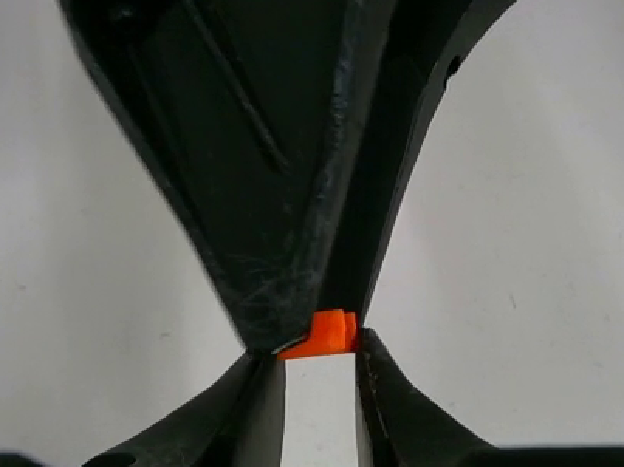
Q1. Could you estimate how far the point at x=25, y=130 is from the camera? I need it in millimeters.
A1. 437 mm.

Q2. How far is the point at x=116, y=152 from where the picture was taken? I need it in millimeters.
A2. 433 mm.

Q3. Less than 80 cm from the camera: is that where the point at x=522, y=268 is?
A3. Yes.

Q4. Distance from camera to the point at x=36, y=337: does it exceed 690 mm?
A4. No.

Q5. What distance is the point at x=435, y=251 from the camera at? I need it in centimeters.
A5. 41.0 cm.

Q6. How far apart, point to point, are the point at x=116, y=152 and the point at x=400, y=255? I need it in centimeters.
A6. 20.8 cm.

